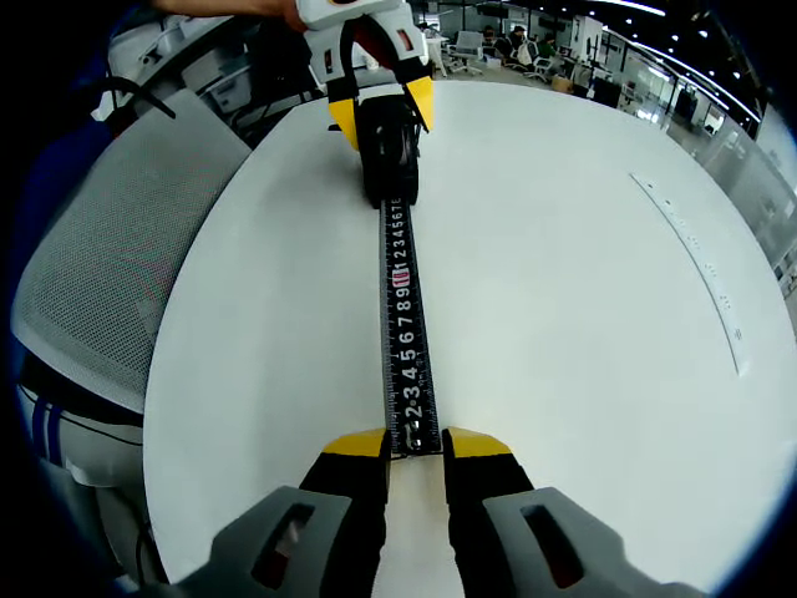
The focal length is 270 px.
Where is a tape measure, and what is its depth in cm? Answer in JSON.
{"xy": [414, 426], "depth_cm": 11.4}
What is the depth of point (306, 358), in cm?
15.2
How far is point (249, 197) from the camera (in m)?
0.26
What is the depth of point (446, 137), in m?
0.28
